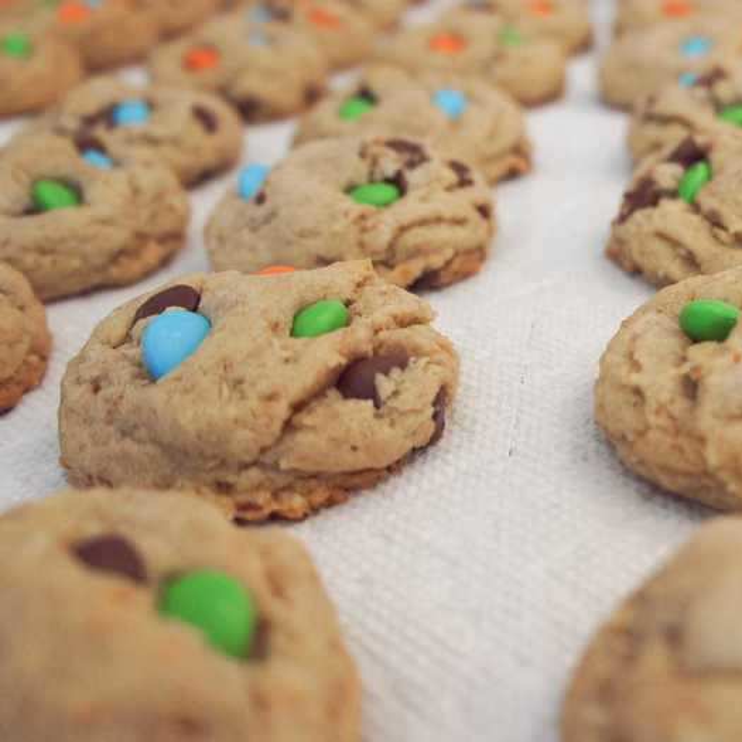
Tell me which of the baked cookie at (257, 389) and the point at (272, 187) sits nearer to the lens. The baked cookie at (257, 389), by the look of it.
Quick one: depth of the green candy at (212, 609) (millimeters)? It's 166 millimeters away.
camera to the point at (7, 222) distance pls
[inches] 10.6 inches or so.
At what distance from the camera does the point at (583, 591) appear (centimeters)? I'd estimate 19.9 centimeters.
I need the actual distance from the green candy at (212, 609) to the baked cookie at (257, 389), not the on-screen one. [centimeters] ~4.9 centimeters
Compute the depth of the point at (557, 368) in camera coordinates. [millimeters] About 246 millimeters from the camera.
